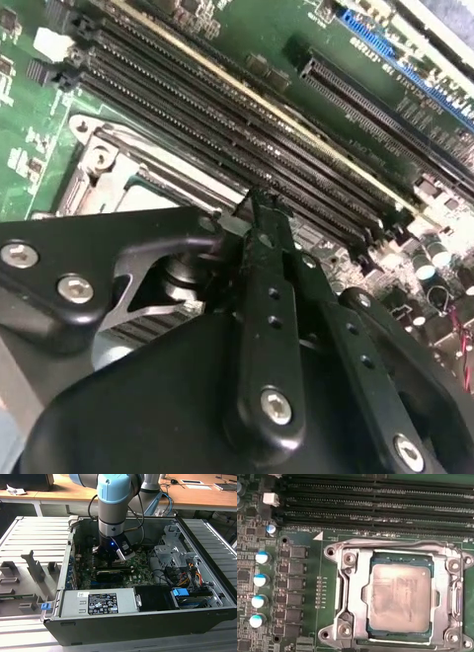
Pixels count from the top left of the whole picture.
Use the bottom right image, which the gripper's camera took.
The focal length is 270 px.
Query: Checking: how far is the cpu cover at pixel column 353, row 595 from my camera right now?
a: 3 inches
b: 7 inches
c: 2 inches
Result: b
Query: depth of the spot at pixel column 296, row 603
a: 4 inches
b: 7 inches
Result: b
Query: What's the depth of the spot at pixel column 268, row 589 in this frame?
a: 3 inches
b: 4 inches
c: 7 inches
Result: c
Query: Give me the direct distance from the spot at pixel column 276, row 567 to the cpu cover at pixel column 353, row 595. Answer in inches.
Result: 2 inches
Query: What distance is there between the spot at pixel column 462, row 485 and the spot at pixel column 251, row 586?
a: 6 inches
b: 4 inches
Result: a
Query: How much is the distance from the spot at pixel column 268, row 589 to the spot at pixel column 446, row 624?
a: 2 inches
b: 5 inches
Result: b
Query: Tell me the distance between the spot at pixel column 296, row 603 and the spot at pixel column 463, row 616.
a: 10 inches
b: 21 inches
c: 4 inches
d: 2 inches
Result: c
